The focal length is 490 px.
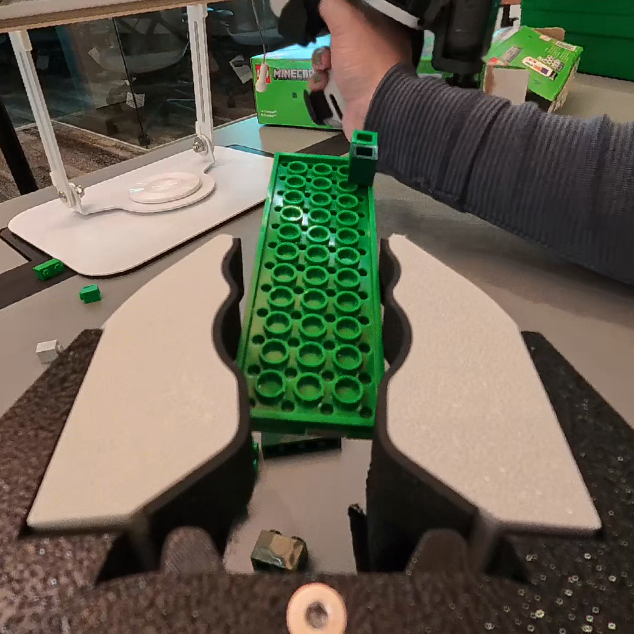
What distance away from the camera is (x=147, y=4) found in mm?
321

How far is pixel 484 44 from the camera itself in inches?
11.42

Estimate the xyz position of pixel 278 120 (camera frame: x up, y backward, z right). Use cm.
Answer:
(23.9, -56.6, -4.7)

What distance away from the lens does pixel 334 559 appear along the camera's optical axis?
17.2 centimetres

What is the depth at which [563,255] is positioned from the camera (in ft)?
0.924

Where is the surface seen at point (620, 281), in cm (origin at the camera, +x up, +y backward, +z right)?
(2.2, -27.9, 17.1)

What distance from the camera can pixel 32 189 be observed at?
137.7cm

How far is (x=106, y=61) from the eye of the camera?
3.167 m

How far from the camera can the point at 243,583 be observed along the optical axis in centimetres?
5.5

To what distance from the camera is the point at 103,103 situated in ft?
11.201

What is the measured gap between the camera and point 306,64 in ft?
1.675
